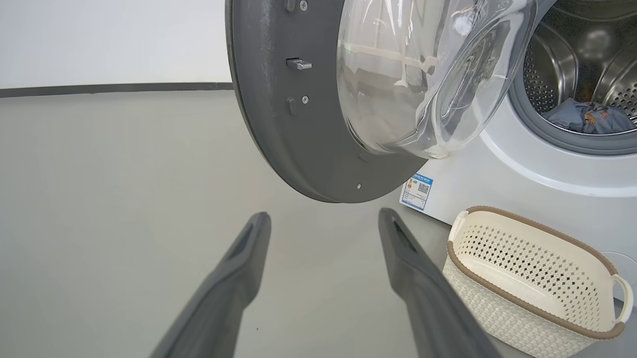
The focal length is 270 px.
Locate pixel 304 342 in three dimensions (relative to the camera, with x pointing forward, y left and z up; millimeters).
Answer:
(499, 25, -295)

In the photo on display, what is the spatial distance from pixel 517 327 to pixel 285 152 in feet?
1.543

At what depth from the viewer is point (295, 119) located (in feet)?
0.823

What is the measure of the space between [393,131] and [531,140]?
39.8cm

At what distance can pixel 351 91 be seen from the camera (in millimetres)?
273

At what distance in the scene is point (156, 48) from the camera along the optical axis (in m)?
1.387

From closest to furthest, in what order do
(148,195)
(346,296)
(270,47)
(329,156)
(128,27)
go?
(270,47)
(329,156)
(346,296)
(148,195)
(128,27)

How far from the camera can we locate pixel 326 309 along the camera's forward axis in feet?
1.785

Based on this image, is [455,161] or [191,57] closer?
[455,161]

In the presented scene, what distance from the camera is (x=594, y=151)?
0.446 meters

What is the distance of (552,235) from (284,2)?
25.35 inches

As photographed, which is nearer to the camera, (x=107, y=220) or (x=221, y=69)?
(x=107, y=220)

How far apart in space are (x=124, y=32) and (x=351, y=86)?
1.568 m

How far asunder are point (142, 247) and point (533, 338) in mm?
814

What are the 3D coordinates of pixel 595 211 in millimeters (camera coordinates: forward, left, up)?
(473, -522, -62)

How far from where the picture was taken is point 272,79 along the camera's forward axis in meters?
0.221

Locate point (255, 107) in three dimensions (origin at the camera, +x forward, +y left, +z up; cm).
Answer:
(23.7, 5.4, 6.2)

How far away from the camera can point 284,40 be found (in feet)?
0.694

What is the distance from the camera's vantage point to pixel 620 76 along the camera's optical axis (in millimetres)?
570

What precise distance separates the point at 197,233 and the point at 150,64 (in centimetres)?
117.8

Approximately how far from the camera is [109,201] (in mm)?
792

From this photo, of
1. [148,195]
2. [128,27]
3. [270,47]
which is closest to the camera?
[270,47]

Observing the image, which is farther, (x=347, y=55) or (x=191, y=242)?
(x=191, y=242)
